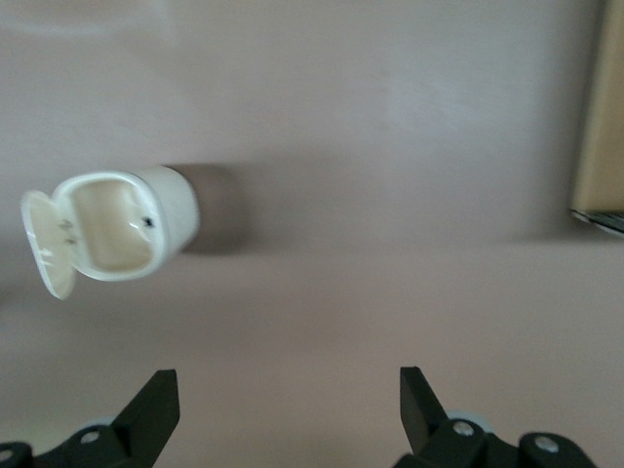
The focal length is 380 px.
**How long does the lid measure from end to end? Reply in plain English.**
Around 11.8 cm, longest side.

